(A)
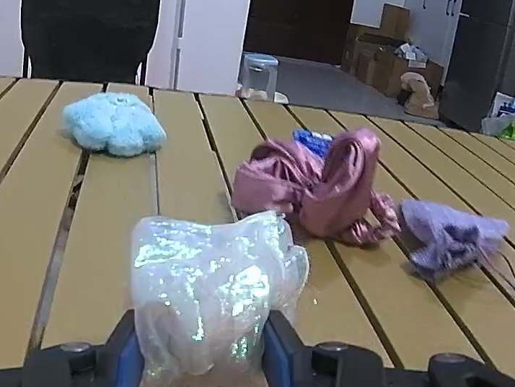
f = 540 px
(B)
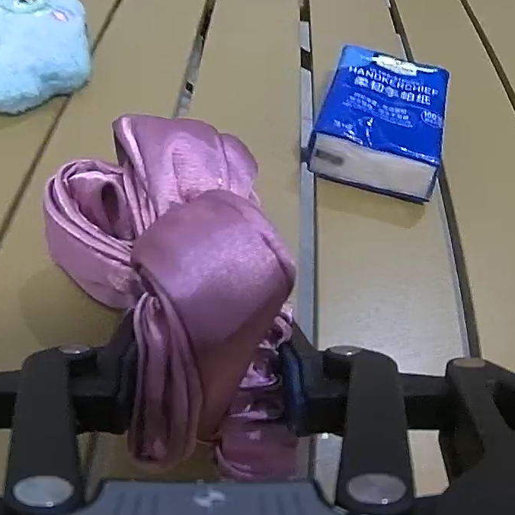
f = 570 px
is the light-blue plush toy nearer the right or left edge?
left
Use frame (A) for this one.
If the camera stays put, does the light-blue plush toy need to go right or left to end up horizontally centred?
right
